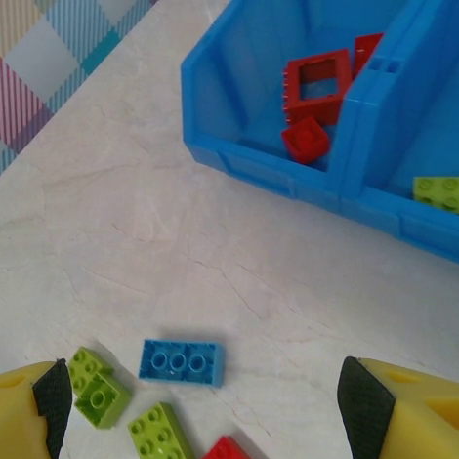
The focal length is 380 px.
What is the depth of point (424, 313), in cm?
26.8
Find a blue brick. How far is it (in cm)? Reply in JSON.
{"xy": [168, 361], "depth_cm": 30.0}
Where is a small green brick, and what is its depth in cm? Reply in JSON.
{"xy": [161, 444], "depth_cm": 27.3}
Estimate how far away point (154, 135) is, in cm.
45.3
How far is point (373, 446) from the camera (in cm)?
7.7
